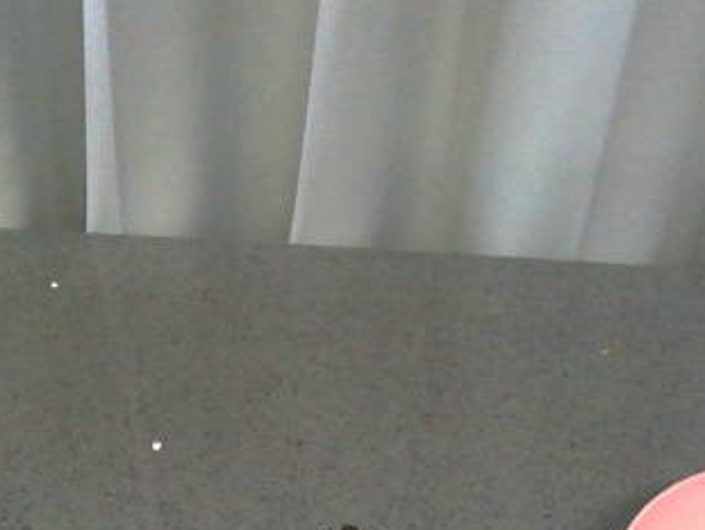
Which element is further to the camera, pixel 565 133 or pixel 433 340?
pixel 565 133

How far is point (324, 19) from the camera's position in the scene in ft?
1.944

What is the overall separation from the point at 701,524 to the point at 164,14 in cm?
43.9

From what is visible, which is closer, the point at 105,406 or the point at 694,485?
the point at 694,485

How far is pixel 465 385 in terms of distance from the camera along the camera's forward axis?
52.9 centimetres

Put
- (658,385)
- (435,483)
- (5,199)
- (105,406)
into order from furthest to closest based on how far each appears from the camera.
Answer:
1. (5,199)
2. (658,385)
3. (105,406)
4. (435,483)

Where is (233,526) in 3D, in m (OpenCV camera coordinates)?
(-0.056, 0.123, 0.413)

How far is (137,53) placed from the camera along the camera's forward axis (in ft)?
2.005

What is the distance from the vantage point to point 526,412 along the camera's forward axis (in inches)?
20.00

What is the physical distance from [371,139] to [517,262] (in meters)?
0.142

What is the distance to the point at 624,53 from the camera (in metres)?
0.598

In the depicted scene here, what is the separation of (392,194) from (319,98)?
0.317 feet

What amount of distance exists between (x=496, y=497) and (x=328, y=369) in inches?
5.47

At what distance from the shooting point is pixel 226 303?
612 mm

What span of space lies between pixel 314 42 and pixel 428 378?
245 mm

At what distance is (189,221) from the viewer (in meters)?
0.693

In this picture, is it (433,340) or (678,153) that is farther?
(678,153)

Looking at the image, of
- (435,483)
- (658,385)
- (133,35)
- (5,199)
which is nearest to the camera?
(435,483)

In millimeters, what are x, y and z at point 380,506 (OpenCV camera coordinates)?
(14, 117, 432)

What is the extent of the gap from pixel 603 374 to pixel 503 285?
0.122 meters

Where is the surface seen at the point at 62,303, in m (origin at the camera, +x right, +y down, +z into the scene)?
(-0.196, 0.026, 0.603)

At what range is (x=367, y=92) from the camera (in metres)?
0.628

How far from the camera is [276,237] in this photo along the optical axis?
70.5 centimetres
